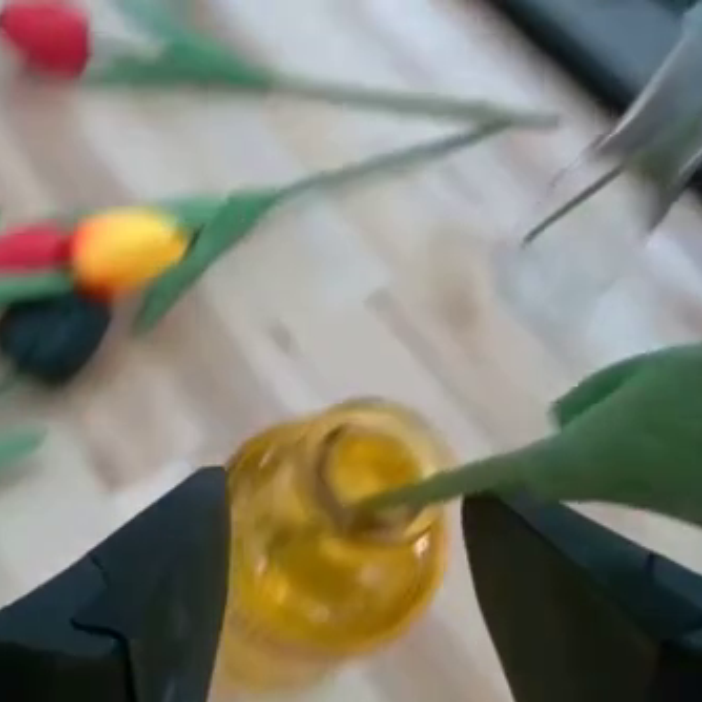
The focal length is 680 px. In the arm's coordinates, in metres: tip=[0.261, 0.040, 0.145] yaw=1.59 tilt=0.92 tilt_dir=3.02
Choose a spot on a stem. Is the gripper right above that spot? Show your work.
Stem: pixel (444, 488)
Spot straight below the gripper: (290, 579)
Offset right in the picture ≈ 0.014 m
Offset up in the picture ≈ 0.001 m
Picture right, in the arm's axes = (cos(yaw), sin(yaw)) = (cos(1.59), sin(1.59)) = (-0.019, 1.000)
Picture up, in the arm's axes = (-sin(yaw), cos(yaw)) = (-1.000, -0.019)
Move = offset right × picture right + offset up × picture up = 0.014 × (-0.019, 1.000) + 0.001 × (-1.000, -0.019) = (-0.001, 0.014) m
Target = tip + move = (0.261, 0.040) + (-0.001, 0.014) = (0.260, 0.054) m
Length of the move = √((-0.001)² + 0.014²) = 0.014 m
Lined up (within 0.02 m)? 0.014 < 0.02, so yes
